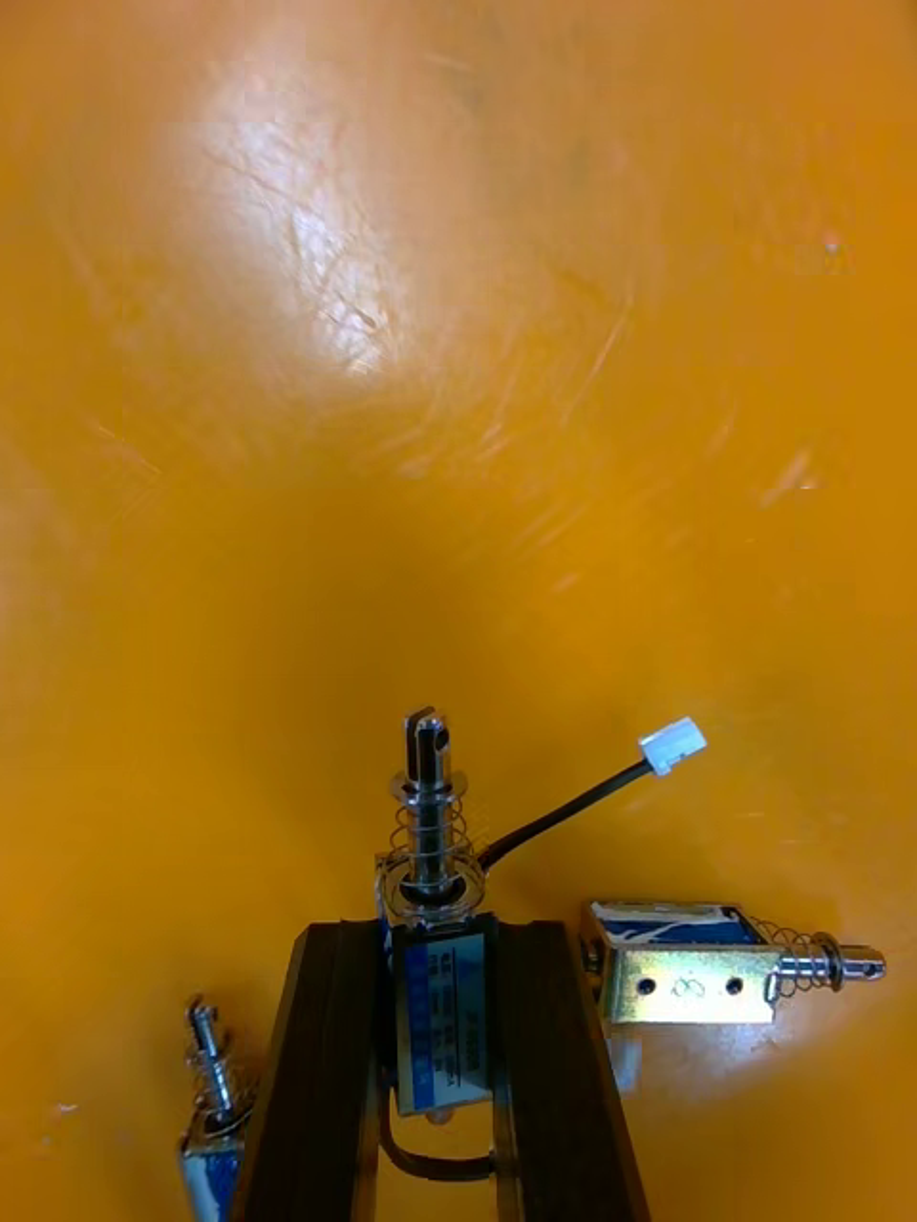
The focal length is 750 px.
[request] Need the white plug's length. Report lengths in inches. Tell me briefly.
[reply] It's 0.4 in long.
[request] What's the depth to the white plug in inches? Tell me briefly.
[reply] It's 5.2 in away.
